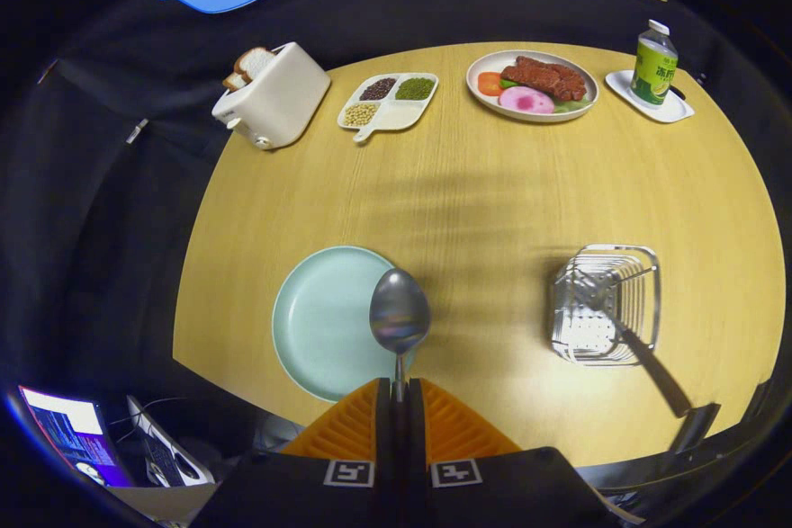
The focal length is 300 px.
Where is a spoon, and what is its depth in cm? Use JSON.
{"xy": [398, 311], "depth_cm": 14.7}
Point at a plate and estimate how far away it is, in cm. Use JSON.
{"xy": [490, 64], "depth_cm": 36.3}
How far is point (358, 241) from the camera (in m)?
0.366
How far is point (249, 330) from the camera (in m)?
0.400
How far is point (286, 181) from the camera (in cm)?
45.3
